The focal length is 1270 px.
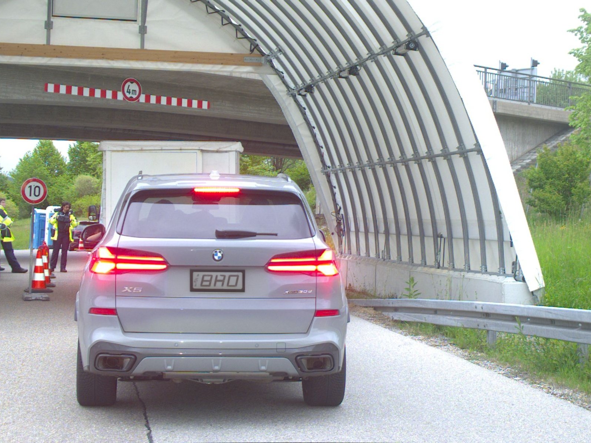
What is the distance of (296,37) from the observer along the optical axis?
24.3m

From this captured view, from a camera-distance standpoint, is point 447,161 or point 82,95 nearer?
point 447,161

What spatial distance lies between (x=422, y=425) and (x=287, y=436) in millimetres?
1070

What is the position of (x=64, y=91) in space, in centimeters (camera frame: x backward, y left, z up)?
(-3770, 688, 386)

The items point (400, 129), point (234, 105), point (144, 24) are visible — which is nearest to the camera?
point (400, 129)

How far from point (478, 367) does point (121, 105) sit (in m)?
28.0

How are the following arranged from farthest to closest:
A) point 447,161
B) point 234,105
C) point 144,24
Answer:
point 234,105
point 144,24
point 447,161

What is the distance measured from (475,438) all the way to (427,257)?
14.0 metres

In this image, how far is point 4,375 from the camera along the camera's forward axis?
36.5 ft

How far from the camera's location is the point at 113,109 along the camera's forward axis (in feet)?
146

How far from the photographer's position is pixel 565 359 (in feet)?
39.3

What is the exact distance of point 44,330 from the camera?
15.1 m

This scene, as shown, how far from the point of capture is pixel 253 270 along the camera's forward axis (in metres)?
8.56

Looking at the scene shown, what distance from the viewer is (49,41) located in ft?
83.9

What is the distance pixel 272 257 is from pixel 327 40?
47.5 feet

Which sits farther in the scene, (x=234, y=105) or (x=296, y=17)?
(x=234, y=105)

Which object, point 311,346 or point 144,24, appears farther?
point 144,24

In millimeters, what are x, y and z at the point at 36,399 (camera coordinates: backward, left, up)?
(-9644, 1975, -1349)

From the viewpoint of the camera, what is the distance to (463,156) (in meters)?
19.0

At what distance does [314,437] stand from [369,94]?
14.5 m

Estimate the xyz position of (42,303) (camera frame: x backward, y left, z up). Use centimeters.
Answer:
(-1913, 382, -123)

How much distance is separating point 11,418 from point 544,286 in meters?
9.71

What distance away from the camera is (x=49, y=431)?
8.38 m
